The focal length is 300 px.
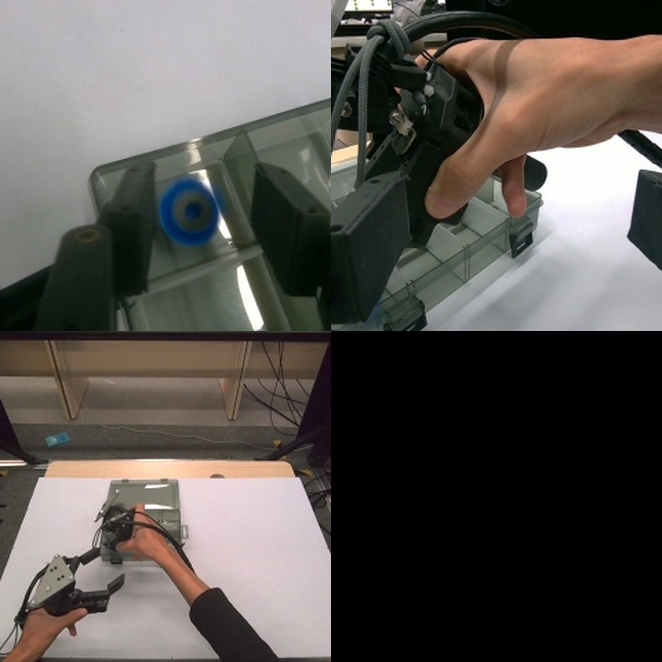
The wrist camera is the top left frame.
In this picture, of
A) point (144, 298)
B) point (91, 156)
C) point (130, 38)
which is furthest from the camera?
point (130, 38)

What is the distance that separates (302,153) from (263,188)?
94 mm

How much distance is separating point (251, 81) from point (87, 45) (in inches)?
3.98

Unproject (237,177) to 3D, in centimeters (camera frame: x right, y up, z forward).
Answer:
(3.7, -0.6, 15.2)

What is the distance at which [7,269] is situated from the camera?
14.3cm

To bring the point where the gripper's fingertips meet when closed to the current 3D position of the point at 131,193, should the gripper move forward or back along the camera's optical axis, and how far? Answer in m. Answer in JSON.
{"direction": "back", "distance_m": 0.030}

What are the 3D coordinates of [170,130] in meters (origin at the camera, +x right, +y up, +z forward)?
(0.003, 0.020, 0.168)

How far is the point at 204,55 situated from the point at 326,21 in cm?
9.0

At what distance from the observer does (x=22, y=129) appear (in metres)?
0.164

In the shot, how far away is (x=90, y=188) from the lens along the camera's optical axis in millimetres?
153

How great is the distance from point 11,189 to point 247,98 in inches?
5.45

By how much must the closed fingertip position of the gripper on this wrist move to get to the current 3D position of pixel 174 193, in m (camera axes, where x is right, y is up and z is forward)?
(-0.010, -0.005, 0.011)

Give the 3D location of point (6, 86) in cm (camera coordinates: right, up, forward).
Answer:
(-8.9, 4.5, 17.1)

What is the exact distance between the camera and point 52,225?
150 mm

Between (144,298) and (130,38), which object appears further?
(130,38)

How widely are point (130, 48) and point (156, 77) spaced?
0.025 meters

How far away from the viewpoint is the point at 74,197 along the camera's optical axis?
154 mm

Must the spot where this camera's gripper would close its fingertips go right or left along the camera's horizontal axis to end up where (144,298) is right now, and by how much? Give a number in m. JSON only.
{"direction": "left", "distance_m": 0.023}

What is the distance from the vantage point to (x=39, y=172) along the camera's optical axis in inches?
6.20

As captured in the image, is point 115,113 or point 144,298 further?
point 115,113

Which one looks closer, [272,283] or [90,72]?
[272,283]

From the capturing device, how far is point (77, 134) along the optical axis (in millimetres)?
165

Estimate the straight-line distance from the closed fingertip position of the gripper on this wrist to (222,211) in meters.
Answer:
0.048

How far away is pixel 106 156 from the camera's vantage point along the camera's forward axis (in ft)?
0.531

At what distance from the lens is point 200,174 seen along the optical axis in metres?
0.159

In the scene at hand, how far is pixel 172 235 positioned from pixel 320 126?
0.105 m

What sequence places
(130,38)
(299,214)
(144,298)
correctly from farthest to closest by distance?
(130,38) → (144,298) → (299,214)
